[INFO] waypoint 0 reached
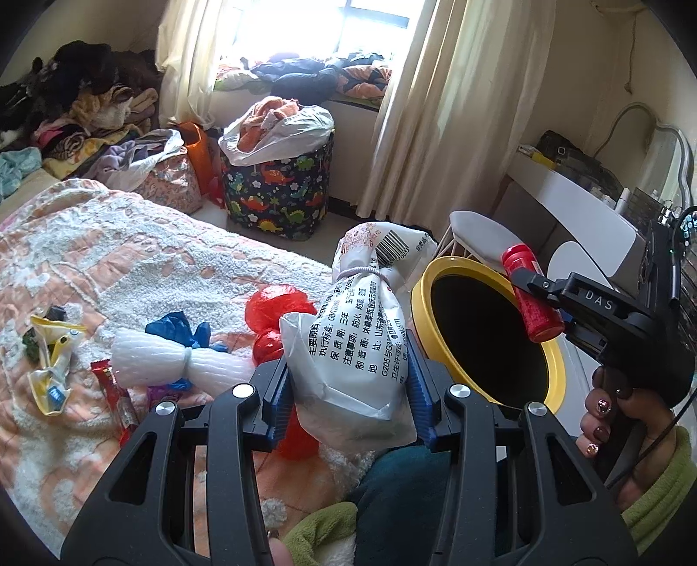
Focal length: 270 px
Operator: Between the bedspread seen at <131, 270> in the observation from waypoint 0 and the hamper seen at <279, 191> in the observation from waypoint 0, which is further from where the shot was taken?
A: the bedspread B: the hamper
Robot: B
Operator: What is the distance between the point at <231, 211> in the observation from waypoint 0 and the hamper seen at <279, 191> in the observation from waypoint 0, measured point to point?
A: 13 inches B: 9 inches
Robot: A
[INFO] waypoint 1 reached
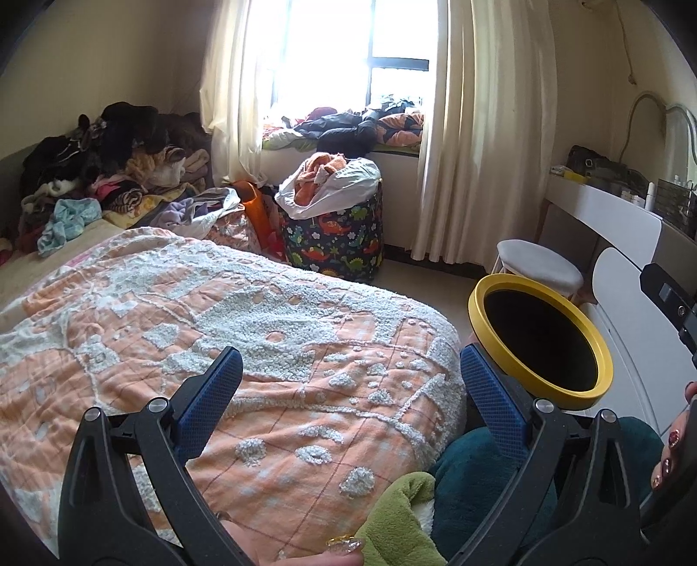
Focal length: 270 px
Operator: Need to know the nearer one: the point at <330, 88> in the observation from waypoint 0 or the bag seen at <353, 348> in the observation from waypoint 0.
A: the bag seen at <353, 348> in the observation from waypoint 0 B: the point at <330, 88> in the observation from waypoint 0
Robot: A
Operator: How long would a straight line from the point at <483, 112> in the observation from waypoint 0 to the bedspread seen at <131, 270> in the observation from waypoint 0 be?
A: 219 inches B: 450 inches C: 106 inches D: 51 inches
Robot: D
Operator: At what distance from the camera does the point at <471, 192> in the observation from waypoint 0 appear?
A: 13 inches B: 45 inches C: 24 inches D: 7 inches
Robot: B
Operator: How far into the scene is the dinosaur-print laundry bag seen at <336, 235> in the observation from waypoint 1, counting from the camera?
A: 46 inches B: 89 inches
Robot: A
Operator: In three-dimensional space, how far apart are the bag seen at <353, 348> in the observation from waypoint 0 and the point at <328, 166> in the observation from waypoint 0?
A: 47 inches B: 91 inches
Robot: A
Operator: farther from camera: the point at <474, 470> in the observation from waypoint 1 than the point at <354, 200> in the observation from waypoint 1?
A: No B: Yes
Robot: A
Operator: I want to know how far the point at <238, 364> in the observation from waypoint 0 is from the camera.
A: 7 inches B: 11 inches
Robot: A
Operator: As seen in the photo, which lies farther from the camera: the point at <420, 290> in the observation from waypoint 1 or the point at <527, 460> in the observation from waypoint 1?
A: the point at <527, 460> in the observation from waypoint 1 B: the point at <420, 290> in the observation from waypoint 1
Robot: B
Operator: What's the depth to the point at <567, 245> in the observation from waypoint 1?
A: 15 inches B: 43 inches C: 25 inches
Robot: B
